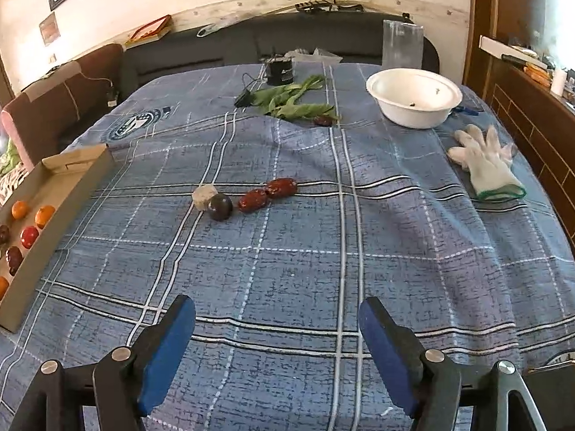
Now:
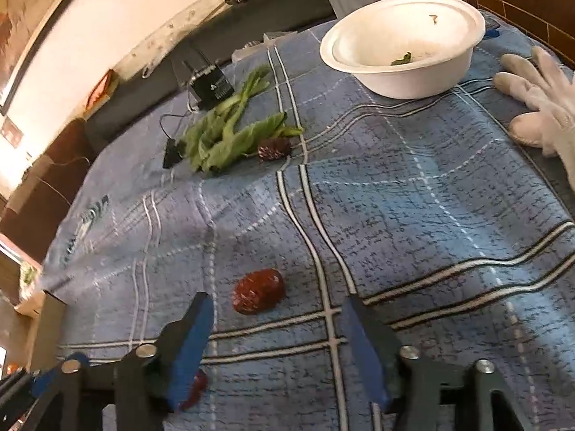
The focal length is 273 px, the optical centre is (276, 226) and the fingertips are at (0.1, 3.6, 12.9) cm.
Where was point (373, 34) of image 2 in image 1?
[400, 86]
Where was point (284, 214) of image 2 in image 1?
[328, 145]
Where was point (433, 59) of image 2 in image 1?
[422, 108]
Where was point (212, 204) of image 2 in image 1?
[284, 130]
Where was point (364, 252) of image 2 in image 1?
[363, 166]
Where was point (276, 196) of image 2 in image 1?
[327, 136]
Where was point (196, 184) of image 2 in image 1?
[274, 118]
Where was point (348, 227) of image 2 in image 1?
[359, 155]
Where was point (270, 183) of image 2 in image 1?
[324, 130]
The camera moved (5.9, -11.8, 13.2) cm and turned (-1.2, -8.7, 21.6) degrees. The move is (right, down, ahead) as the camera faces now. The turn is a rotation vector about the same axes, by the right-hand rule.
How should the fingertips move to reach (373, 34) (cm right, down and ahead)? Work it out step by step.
Same point in image 1: (400, 86)
Lens distortion: too large to triangulate
Depth ≈ 20.4 cm
Right of the camera ≈ 9.5 cm
Down from the camera ≈ -18.8 cm
Offset = (right, down, depth) − fingertips = (9.5, -18.8, 20.4) − (0.1, 3.6, 12.9) = (9.4, -22.4, 7.5) cm
Between the fingers? no
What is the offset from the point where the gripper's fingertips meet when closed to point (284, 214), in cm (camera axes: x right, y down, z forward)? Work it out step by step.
Same point in image 1: (328, 145)
Lens distortion: too large to triangulate
Depth ≈ 15.6 cm
Right of the camera = (x − centre x) × depth ÷ focal length = (284 − 276) × 15.6 ÷ 273 = 0.5 cm
Down from the camera = (y − centre y) × depth ÷ focal length = (214 − 226) × 15.6 ÷ 273 = -0.7 cm
Offset = (right, down, depth) − fingertips = (0.5, -0.7, 15.6) − (0.1, 3.6, 12.9) = (0.4, -4.3, 2.7) cm
Between the fingers? no
